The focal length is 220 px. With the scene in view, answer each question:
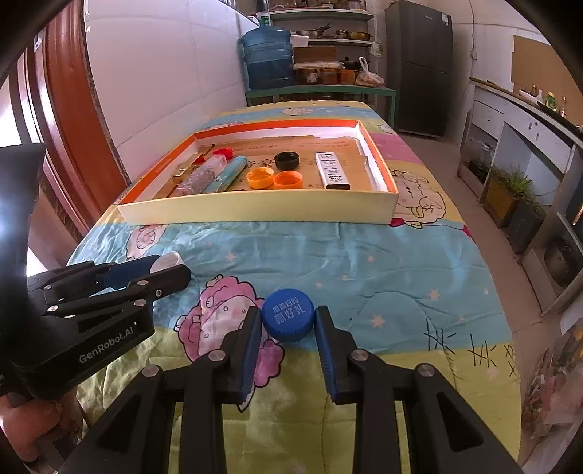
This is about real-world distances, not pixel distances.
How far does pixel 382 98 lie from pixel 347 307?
102.74 inches

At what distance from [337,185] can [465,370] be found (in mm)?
196

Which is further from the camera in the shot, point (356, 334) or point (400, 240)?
point (400, 240)

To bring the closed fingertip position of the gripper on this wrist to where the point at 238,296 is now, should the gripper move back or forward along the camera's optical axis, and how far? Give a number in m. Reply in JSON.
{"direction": "forward", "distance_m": 0.022}

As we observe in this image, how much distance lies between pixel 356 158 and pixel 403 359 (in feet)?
0.815

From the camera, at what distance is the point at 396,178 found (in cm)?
24.0

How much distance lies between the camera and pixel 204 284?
0.162m

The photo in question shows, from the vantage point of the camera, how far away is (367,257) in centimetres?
16.4

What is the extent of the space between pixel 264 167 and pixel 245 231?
0.096m

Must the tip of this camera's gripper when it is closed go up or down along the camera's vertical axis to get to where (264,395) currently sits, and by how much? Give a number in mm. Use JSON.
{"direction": "down", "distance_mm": 42}

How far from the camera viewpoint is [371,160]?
0.247 m

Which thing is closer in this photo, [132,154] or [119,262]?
[119,262]

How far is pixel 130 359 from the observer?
0.120m

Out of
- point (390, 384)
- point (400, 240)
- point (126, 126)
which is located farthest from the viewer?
point (126, 126)

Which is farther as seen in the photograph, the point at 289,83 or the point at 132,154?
the point at 289,83

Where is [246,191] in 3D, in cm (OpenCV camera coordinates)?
(-3.6, -5.3, 17.9)

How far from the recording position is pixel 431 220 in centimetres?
18.6

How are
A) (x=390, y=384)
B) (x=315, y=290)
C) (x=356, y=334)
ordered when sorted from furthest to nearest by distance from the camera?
(x=315, y=290), (x=356, y=334), (x=390, y=384)

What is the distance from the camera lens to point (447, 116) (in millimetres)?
1588

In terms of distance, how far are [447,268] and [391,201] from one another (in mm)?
73

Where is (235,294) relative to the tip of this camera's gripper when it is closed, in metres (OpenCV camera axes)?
(-0.039, -0.008, 0.023)

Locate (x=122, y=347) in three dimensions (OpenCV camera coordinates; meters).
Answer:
(-0.078, 0.043, 0.076)

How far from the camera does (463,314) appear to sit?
0.396 feet

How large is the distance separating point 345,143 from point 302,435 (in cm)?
35.5

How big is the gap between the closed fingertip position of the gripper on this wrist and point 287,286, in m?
0.028

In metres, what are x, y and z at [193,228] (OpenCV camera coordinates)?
(-0.096, -0.026, 0.208)

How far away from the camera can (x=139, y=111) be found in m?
0.312
